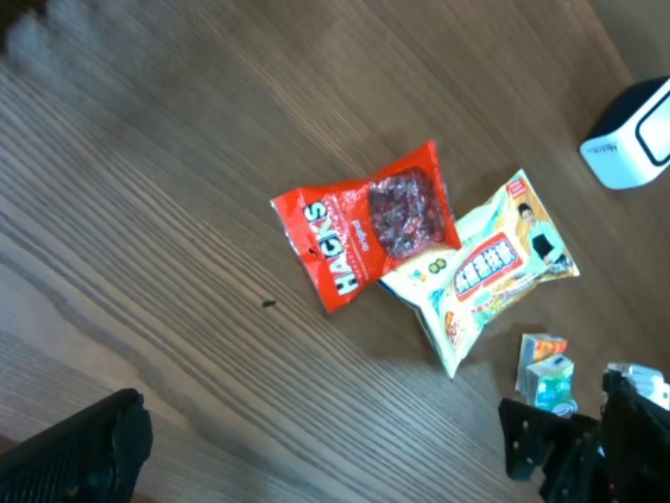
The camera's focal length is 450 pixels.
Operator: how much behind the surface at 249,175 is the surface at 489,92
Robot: 8.3 cm.
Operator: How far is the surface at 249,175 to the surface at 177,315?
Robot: 13.3 cm.
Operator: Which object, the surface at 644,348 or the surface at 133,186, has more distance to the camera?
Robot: The surface at 644,348.
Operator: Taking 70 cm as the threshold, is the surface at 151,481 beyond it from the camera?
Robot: No.
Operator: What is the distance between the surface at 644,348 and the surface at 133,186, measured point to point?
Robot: 69.1 cm.
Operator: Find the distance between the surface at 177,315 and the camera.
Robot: 39.2 cm.
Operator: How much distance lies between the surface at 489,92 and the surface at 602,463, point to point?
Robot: 37.6 cm.
